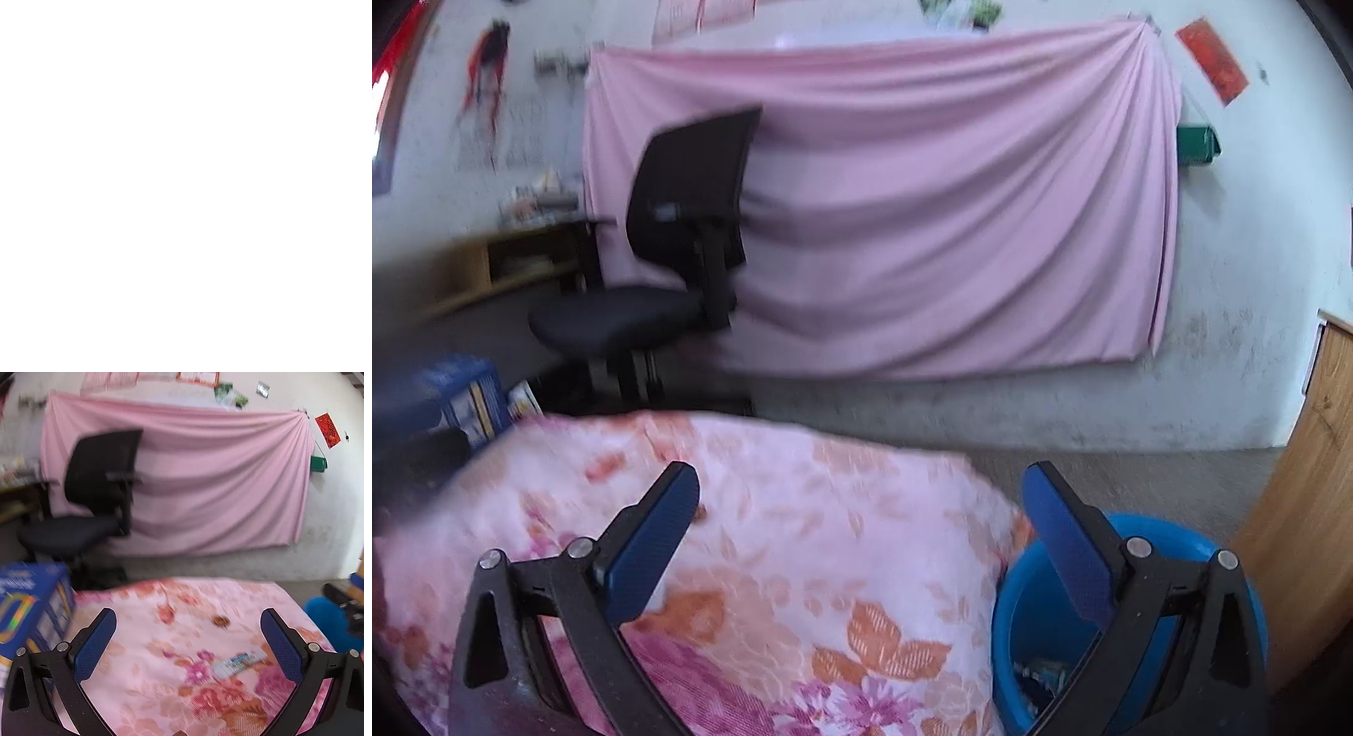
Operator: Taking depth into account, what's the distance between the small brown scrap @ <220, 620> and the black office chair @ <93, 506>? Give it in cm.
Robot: 87.9 cm.
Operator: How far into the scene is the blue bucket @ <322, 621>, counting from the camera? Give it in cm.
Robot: 38.3 cm.
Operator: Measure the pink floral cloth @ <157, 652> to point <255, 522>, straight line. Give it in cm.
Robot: 106.2 cm.
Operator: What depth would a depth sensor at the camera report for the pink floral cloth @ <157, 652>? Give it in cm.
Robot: 17.2 cm.
